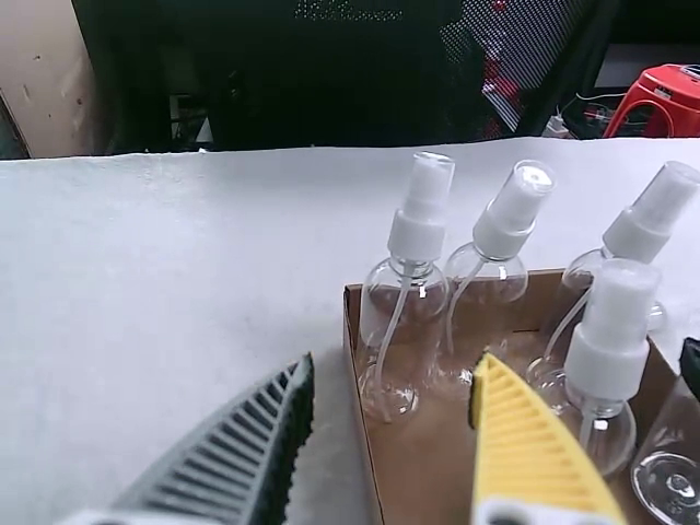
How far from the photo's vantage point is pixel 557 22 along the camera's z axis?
52.2 cm

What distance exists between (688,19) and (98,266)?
7.782 feet

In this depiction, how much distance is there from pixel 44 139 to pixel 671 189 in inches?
45.97

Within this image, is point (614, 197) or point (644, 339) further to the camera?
point (614, 197)

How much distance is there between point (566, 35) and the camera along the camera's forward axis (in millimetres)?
538

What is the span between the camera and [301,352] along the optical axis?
32.4 centimetres

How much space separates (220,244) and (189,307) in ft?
0.233

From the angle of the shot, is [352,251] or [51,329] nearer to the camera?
[51,329]

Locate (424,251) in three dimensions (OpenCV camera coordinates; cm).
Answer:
(3.1, -0.5, 20.8)

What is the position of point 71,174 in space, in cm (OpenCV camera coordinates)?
(-26.7, -8.5, 47.2)

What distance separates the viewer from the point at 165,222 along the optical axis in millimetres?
422

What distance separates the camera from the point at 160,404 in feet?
0.963

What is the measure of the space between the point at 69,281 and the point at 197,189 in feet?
0.461

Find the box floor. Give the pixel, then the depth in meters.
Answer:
(421, 461), 0.270 meters

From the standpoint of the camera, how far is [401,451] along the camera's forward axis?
0.900ft

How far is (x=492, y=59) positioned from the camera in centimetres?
56.4

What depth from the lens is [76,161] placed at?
489mm

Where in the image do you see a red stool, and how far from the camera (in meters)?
(667, 86), 1.490 meters
